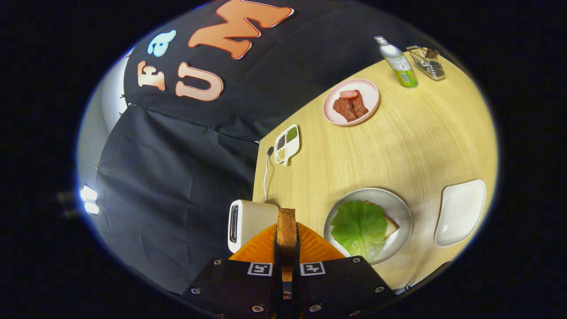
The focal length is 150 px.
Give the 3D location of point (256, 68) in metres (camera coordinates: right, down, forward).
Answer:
(-0.127, -0.464, 0.464)

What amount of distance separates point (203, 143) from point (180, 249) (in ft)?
2.87

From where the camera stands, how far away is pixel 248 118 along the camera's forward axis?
0.86m

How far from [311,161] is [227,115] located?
26.70 inches

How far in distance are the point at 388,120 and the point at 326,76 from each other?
376 millimetres

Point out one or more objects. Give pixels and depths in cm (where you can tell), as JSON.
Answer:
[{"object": "plated bread", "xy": [390, 227], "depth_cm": 19.1}, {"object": "toast", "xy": [286, 227], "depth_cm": 11.4}, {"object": "wooden table", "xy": [425, 146]}]

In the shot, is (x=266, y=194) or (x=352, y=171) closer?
(x=352, y=171)

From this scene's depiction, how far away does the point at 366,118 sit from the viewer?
31.9 cm

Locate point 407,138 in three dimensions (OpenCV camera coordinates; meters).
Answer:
(0.261, -0.068, 0.229)

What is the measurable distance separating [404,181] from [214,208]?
996 mm

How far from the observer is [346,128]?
387 millimetres

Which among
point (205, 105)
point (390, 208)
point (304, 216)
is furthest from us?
point (205, 105)

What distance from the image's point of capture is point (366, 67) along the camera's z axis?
0.38 meters

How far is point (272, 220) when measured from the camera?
43.8 cm

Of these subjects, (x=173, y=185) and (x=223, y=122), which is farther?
(x=223, y=122)

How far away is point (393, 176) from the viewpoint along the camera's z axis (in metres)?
0.24

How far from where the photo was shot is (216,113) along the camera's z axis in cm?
78.9

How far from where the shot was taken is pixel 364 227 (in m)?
0.23
